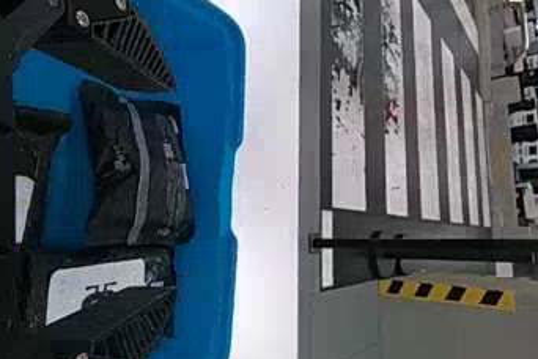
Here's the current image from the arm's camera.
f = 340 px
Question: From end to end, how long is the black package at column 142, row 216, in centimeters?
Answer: 12.4

